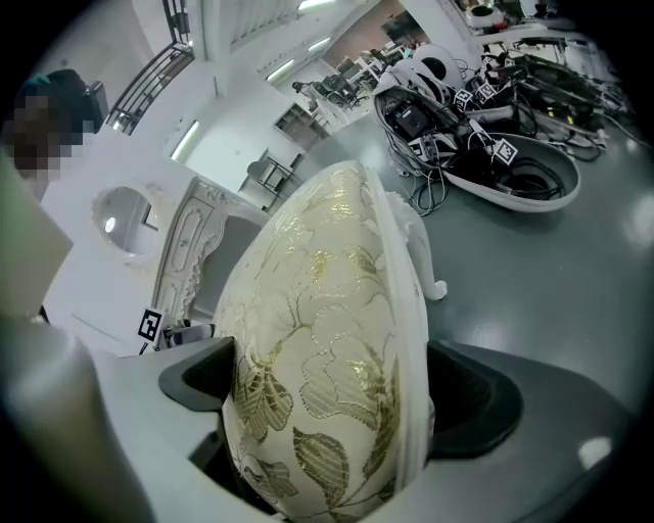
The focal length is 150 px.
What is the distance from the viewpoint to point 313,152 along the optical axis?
2.679 m

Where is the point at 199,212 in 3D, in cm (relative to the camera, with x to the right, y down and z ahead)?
(-56.1, -23.4, 54.2)

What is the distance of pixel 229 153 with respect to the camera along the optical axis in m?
2.498

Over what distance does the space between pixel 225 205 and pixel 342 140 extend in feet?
6.111

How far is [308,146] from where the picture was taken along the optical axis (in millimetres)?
3147

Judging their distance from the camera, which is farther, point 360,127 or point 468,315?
point 360,127

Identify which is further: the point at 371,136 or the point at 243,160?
the point at 243,160

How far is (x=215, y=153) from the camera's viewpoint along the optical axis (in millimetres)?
2371

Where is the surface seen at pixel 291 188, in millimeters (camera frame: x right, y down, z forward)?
(-646, -1386, 2538)

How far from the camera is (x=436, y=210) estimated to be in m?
0.477

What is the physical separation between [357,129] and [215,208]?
187.8 cm

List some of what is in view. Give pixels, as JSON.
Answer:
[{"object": "cushion", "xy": [318, 297]}]

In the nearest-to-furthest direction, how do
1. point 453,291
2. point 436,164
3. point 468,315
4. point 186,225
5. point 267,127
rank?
point 468,315 < point 453,291 < point 436,164 < point 186,225 < point 267,127

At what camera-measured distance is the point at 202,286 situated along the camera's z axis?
0.663 m

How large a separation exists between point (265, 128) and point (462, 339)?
4.285m

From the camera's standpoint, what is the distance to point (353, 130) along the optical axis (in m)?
1.570

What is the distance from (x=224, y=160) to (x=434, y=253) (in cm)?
392.8

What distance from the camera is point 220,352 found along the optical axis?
0.216ft
